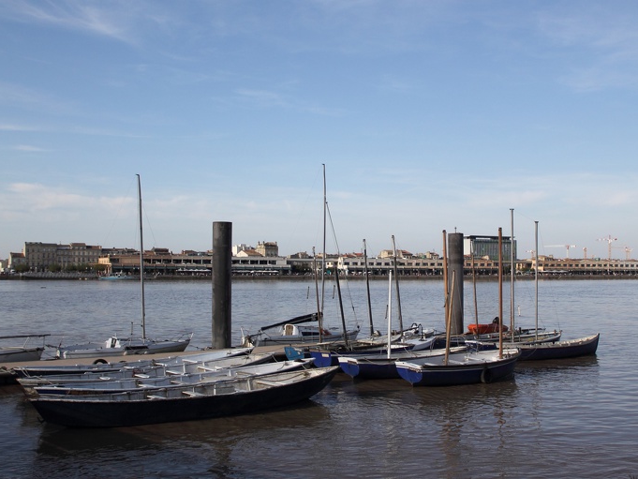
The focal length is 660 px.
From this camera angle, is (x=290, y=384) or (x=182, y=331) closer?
(x=290, y=384)

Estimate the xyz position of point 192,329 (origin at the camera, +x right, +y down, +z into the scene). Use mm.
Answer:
(-8849, 6307, 46807)

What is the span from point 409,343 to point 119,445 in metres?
16.3

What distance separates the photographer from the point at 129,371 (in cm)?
2183

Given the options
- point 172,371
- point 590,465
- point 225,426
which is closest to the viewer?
point 590,465

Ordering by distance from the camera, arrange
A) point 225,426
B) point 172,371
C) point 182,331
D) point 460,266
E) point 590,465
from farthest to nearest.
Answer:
point 182,331, point 460,266, point 172,371, point 225,426, point 590,465

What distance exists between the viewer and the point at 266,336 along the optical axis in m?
35.7

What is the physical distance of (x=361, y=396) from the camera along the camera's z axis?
22.9 metres

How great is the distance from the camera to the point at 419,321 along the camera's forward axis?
5500 cm

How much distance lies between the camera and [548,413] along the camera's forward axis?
20735 mm

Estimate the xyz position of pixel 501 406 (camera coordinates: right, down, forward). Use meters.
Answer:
(6.03, 5.51, 21.76)

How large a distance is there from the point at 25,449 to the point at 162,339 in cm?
2303

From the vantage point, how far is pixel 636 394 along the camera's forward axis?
77.0 feet

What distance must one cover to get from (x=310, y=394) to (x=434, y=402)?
4229 mm

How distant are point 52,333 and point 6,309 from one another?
2643 centimetres

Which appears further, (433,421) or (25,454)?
(433,421)

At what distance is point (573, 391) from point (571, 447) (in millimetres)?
7812

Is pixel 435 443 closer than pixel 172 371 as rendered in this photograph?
Yes

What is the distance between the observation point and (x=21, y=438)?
57.3 feet

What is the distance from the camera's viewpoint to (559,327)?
4980cm

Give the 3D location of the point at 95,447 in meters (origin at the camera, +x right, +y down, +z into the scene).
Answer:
(-5.59, 5.20, 16.78)

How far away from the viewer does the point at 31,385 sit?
1904 centimetres

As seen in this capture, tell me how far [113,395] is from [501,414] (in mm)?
11604
